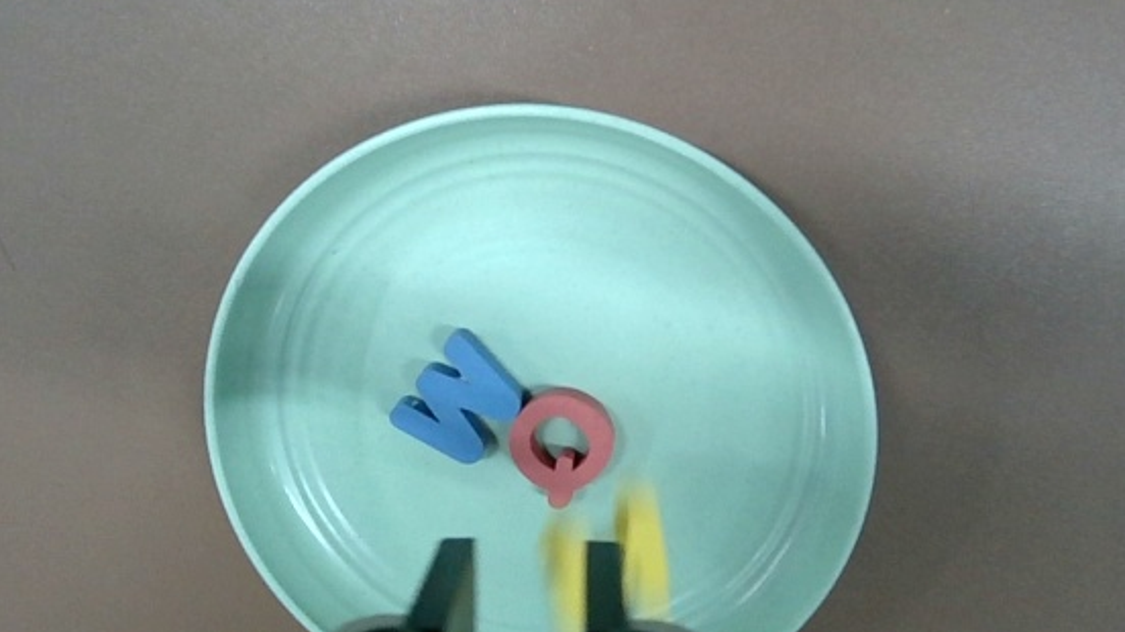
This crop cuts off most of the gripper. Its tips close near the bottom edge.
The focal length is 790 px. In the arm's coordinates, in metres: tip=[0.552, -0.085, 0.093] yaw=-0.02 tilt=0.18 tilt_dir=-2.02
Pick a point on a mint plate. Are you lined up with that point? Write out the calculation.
Mint plate: pixel (734, 286)
Spot straight below the gripper: (566, 432)
Offset right in the image ≈ 0.052 m
Offset up in the image ≈ 0.049 m
Image right, in the arm's axes = (cos(yaw), sin(yaw)) = (cos(-0.02), sin(-0.02)) = (1.000, -0.020)
Image up, in the arm's axes = (-sin(yaw), cos(yaw)) = (0.020, 1.000)
Move = offset right × image right + offset up × image up = 0.052 × (1.000, -0.020) + 0.049 × (0.020, 1.000) = (0.053, 0.048) m
New position = tip + move = (0.552, -0.085) + (0.053, 0.048) = (0.605, -0.037) m
Distance to move = √(0.053² + 0.048²) = 0.072 m
Lined up (within 0.02 m)? 0.072 ≥ 0.02, so no
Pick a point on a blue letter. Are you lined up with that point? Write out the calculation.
Blue letter: pixel (455, 402)
Spot straight below the gripper: (566, 432)
Offset right in the image ≈ -0.034 m
Offset up in the image ≈ 0.012 m
Image right, in the arm's axes = (cos(yaw), sin(yaw)) = (cos(-0.02), sin(-0.02)) = (1.000, -0.020)
Image up, in the arm's axes = (-sin(yaw), cos(yaw)) = (0.020, 1.000)
Move = offset right × image right + offset up × image up = -0.034 × (1.000, -0.020) + 0.012 × (0.020, 1.000) = (-0.034, 0.013) m
New position = tip + move = (0.552, -0.085) + (-0.034, 0.013) = (0.518, -0.072) m
Distance to move = √((-0.034)² + 0.013²) = 0.036 m
Lined up (within 0.02 m)? 0.036 ≥ 0.02, so no
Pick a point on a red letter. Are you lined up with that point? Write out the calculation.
Red letter: pixel (565, 445)
Spot straight below the gripper: (566, 432)
Offset right in the image ≈ 0.000 m
Offset up in the image ≈ -0.004 m
Image right, in the arm's axes = (cos(yaw), sin(yaw)) = (cos(-0.02), sin(-0.02)) = (1.000, -0.020)
Image up, in the arm's axes = (-sin(yaw), cos(yaw)) = (0.020, 1.000)
Move = offset right × image right + offset up × image up = 0.000 × (1.000, -0.020) + (-0.004) × (0.020, 1.000) = (0.000, -0.004) m
New position = tip + move = (0.552, -0.085) + (0.000, -0.004) = (0.552, -0.089) m
Distance to move = √(0.000² + (-0.004)²) = 0.004 m
Lined up (within 0.02 m)? 0.004 < 0.02, so yes
